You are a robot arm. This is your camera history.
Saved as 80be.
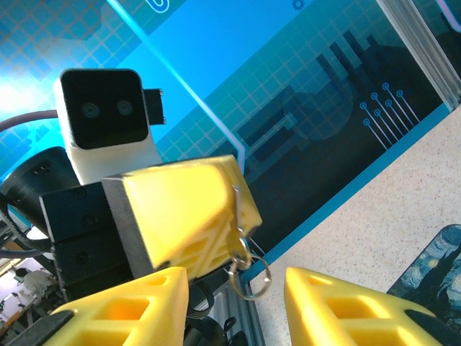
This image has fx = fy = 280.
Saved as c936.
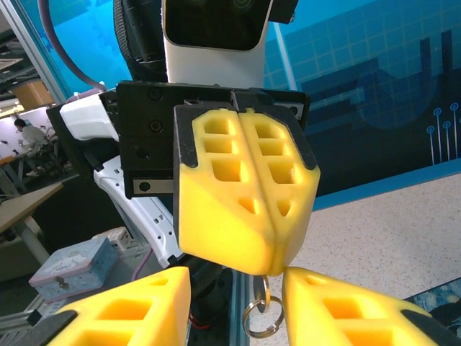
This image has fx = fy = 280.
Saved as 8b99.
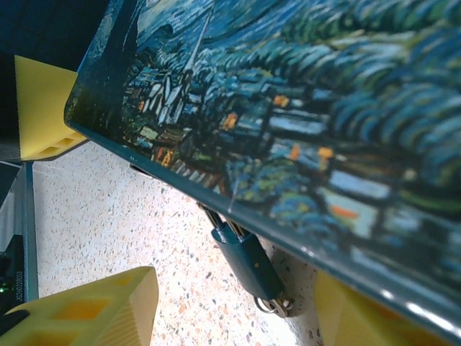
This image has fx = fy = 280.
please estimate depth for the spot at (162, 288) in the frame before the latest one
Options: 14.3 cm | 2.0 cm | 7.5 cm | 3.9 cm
7.5 cm
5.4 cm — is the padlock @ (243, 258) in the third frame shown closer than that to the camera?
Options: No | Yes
No
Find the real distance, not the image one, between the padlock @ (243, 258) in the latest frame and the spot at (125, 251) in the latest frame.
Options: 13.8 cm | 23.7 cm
13.8 cm
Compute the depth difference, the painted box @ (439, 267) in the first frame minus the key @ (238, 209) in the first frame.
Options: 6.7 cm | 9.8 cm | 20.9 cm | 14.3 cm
20.9 cm
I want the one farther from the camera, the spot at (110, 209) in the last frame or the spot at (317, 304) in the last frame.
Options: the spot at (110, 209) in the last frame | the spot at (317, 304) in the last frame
the spot at (110, 209) in the last frame
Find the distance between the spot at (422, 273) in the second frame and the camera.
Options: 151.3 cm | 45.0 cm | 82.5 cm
45.0 cm
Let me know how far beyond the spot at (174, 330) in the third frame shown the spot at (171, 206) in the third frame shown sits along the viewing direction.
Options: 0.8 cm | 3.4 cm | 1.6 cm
3.4 cm
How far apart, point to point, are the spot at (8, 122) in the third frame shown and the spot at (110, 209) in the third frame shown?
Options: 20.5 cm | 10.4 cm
10.4 cm
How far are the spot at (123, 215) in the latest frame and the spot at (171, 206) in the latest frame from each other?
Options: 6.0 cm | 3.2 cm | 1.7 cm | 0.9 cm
6.0 cm
